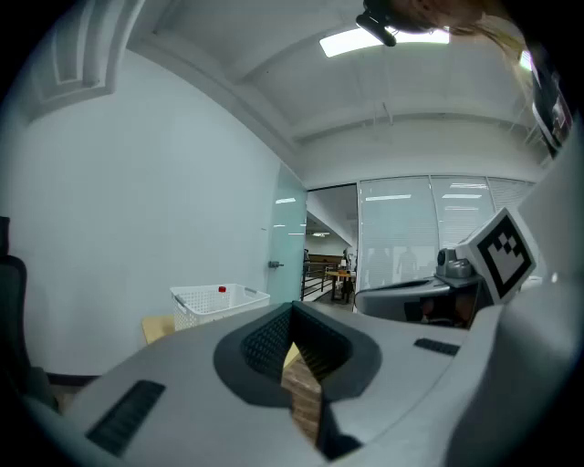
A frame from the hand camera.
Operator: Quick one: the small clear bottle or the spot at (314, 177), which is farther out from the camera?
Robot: I can't tell, because I don't see any small clear bottle.
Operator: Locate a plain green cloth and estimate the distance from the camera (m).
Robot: I can't tell, because I don't see any plain green cloth.
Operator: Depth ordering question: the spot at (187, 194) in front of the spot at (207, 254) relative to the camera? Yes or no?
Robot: Yes.
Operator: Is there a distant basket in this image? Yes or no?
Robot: Yes.
